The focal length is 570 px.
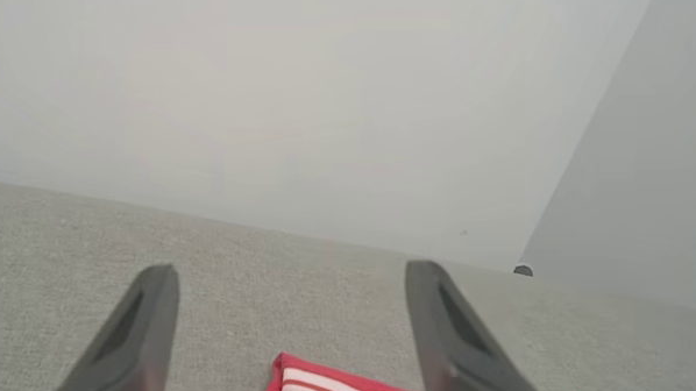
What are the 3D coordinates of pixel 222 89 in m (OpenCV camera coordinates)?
(-0.141, -0.121, 0.629)

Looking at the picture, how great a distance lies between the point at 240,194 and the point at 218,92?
133 mm

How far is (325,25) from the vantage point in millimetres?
626

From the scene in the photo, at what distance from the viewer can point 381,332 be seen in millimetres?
373

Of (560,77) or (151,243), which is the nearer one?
(151,243)

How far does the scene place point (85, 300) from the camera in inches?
12.34

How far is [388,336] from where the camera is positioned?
370 mm

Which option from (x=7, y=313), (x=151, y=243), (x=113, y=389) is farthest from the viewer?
(x=151, y=243)

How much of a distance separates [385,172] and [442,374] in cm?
65.7

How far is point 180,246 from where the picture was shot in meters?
0.407

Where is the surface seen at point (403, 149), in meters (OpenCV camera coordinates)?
(0.068, -0.059, 0.722)

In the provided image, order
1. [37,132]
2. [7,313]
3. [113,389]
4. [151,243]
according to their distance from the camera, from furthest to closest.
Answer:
[37,132]
[151,243]
[7,313]
[113,389]

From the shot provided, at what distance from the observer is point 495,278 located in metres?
0.511

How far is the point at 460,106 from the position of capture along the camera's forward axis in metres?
0.713

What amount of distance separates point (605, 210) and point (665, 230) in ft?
0.350

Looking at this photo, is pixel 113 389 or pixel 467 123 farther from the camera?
pixel 467 123

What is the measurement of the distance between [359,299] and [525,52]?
436mm

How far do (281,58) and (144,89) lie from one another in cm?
15.4

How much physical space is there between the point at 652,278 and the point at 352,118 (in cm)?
55.5

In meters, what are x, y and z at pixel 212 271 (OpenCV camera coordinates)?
(-0.093, 0.052, 0.385)

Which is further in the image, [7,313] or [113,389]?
[7,313]

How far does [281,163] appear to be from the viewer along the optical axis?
0.689 m

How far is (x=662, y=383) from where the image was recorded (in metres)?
0.419
